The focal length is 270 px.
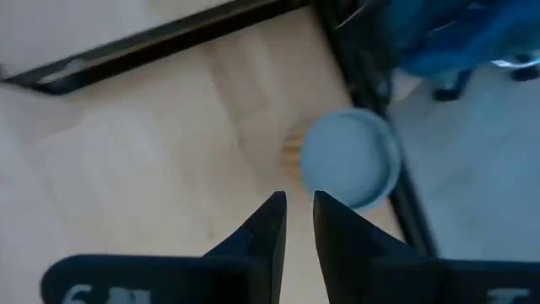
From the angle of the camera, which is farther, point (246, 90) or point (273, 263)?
point (246, 90)

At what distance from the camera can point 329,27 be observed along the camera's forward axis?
213 mm

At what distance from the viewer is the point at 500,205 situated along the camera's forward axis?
0.261m

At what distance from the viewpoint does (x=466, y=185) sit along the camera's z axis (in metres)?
0.253

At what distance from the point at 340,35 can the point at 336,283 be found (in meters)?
0.188

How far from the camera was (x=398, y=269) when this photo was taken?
0.047m

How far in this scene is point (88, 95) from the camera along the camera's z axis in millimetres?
196

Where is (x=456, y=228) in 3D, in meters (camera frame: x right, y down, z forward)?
(0.172, 0.069, 0.252)

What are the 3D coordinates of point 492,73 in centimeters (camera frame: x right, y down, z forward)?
(20.8, -7.6, 25.4)

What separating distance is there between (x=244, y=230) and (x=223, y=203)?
14.9 cm

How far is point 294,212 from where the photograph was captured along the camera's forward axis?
22.5 centimetres

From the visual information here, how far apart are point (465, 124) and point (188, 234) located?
0.864 ft

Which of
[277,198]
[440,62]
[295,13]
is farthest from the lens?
[295,13]

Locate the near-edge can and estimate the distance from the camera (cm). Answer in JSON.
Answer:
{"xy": [348, 160], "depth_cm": 17.1}

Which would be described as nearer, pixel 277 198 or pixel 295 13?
pixel 277 198

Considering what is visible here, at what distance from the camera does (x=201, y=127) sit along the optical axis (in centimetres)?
21.0

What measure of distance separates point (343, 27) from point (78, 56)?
0.575 feet

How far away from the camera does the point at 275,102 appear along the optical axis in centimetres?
21.8
